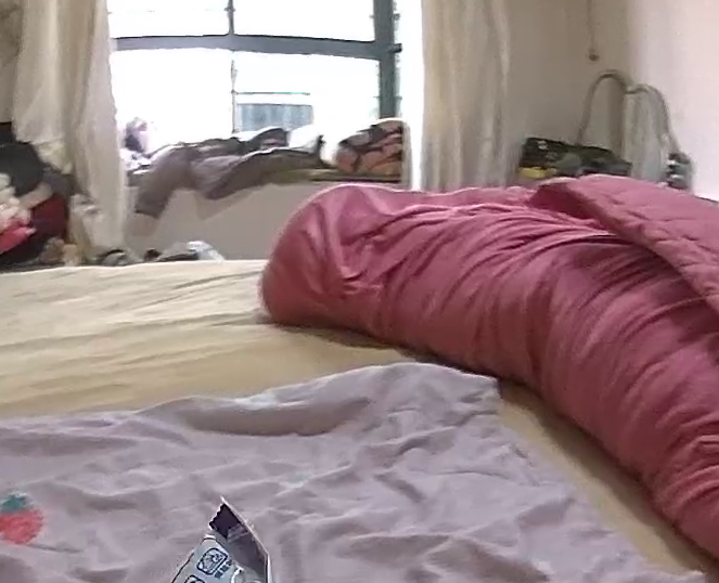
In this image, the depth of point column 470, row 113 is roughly 3.30m.
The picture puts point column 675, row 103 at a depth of 2.84m.
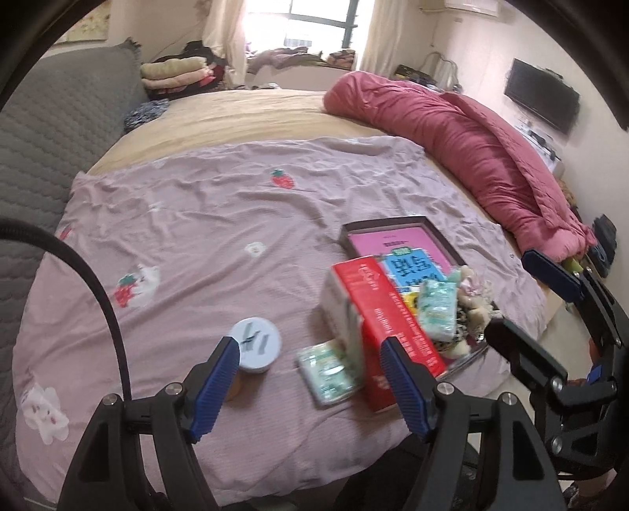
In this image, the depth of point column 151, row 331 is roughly 0.28m.
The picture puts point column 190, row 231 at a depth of 0.42m.
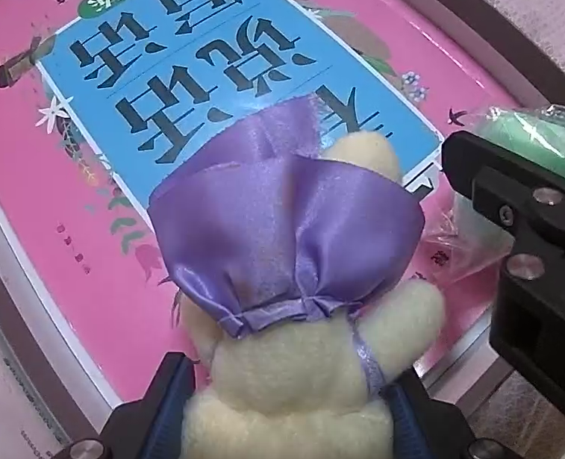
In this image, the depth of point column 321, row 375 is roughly 0.09m.
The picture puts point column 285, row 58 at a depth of 0.19m.
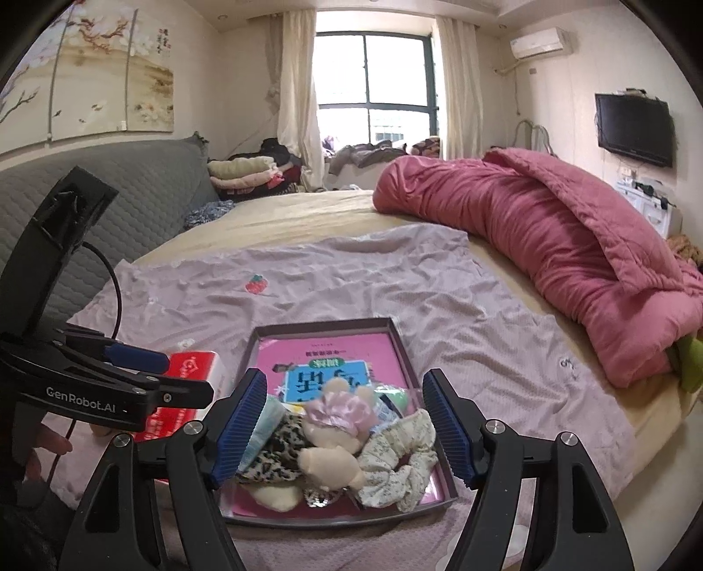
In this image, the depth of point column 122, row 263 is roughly 0.77m.
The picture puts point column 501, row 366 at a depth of 0.33m.
